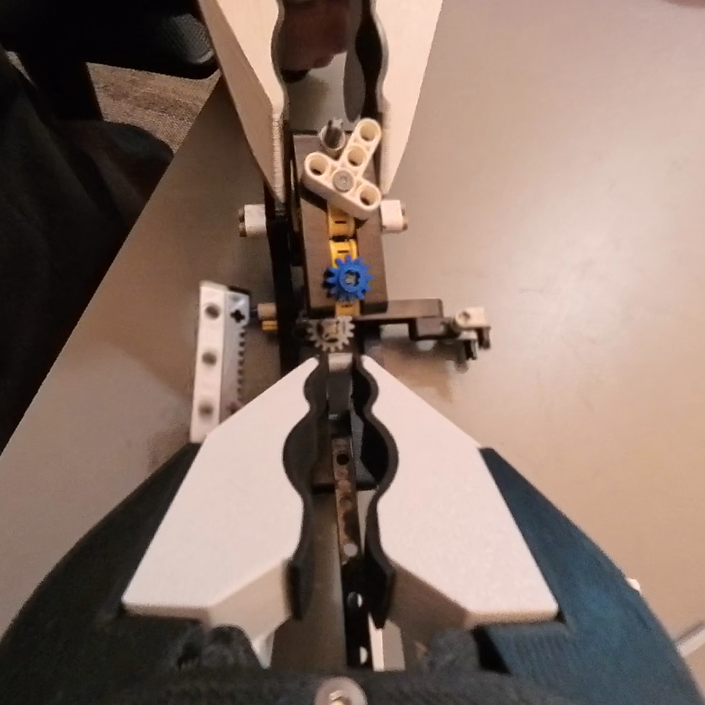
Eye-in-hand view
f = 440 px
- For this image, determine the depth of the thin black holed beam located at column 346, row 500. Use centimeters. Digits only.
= 13.8
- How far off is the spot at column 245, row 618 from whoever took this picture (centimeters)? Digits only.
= 6.2
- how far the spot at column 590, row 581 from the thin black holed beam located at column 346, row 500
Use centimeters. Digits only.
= 8.3
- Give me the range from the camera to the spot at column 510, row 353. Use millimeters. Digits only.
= 201
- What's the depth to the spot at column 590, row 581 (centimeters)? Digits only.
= 6.5
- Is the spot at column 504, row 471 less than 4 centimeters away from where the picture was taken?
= Nope.
